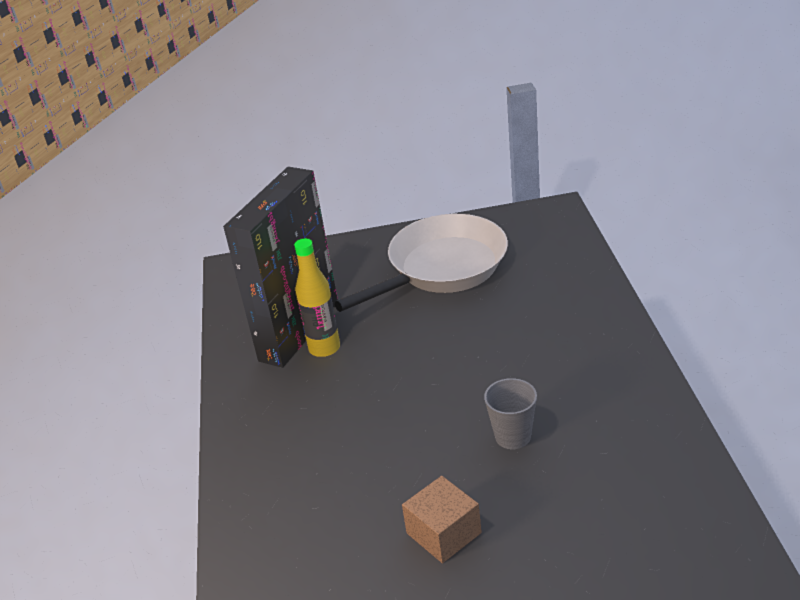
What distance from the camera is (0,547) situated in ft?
8.168

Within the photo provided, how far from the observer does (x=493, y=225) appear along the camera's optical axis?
81.21 inches

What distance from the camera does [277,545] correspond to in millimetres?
1511

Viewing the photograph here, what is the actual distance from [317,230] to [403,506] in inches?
23.71

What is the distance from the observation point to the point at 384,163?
3.819m

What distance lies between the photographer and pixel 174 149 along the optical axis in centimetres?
411.1

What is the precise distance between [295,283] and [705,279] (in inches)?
64.41

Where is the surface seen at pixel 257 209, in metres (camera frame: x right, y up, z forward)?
(-0.242, 0.154, 1.715)

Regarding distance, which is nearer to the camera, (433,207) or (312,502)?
(312,502)

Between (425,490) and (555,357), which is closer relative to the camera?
(425,490)

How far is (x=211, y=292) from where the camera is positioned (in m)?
2.060

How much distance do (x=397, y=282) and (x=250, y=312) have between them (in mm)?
306

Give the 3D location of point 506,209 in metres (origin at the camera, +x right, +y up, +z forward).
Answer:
(0.231, 0.196, 2.184)

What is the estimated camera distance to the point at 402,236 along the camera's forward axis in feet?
6.823

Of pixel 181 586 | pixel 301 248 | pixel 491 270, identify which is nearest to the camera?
pixel 301 248

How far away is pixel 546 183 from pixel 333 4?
2179 millimetres

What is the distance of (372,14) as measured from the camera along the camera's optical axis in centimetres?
505.4
